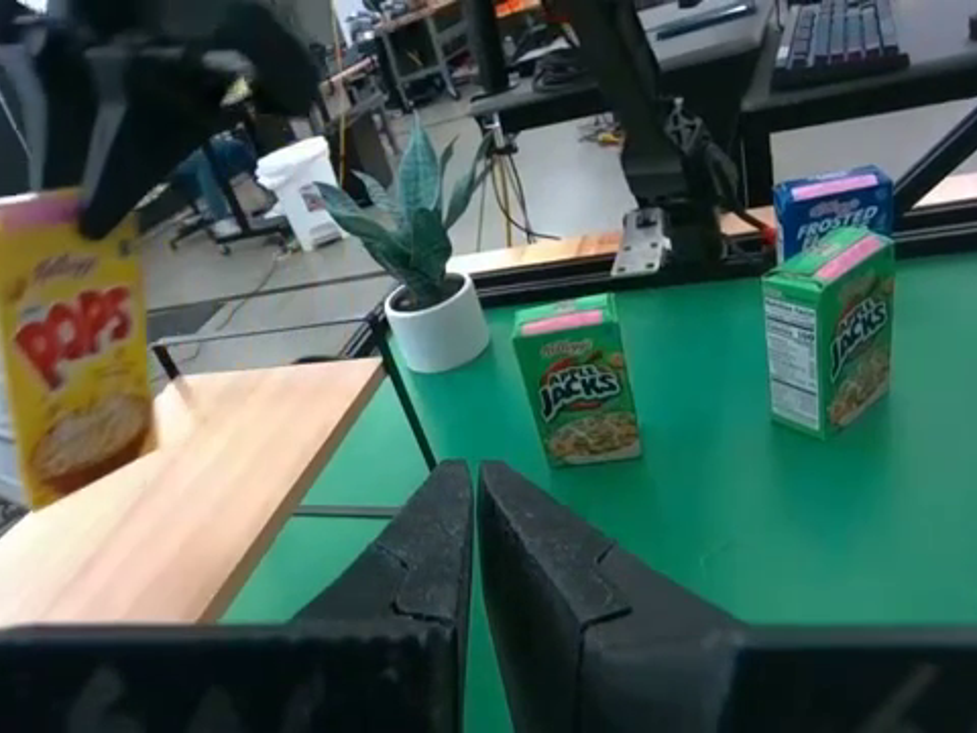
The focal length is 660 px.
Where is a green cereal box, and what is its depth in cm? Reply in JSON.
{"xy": [829, 288], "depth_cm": 39.7}
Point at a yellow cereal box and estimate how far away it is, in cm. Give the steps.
Location: (37, 292)
Opposite edges: (20, 197), (77, 489)
Apparent size = sqrt((77 - 20)**2 + (489 - 197)**2) = 298 px
Physical size ~ 13.0 cm
Distance = focal length * physical size / apparent size = 660 * 13.0 / 298 = 28.8 cm
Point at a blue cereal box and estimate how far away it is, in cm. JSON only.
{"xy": [839, 200], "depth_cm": 49.6}
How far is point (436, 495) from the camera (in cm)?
9.0
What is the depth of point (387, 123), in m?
5.012
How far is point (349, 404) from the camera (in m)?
0.406
